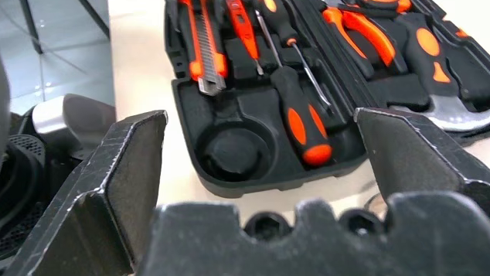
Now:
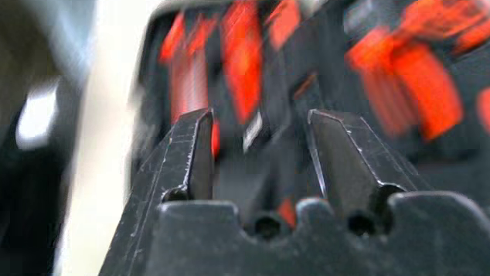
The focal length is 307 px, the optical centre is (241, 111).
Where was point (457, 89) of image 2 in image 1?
[394, 36]
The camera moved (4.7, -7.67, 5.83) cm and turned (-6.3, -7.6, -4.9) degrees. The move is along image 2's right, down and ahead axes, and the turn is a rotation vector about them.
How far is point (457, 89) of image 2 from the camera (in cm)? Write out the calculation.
In image 1: (394, 36)
Lens distortion: small
Corrected for the turn = (394, 36) rotated by (6.3, 7.6, 4.9) degrees = (463, 8)
Parallax in y = 8 - 89 = -81 px
Pixels from centre = 8 - 111 = -103 px
Depth = (focal length * move down - pixels from centre * move ahead) / parallax = (307 * (-7.67) - (-103) * 5.83) / (-81) = (-2354.69 - (-600.49)) / (-81) = -1754.2 / (-81) = 21.7 cm
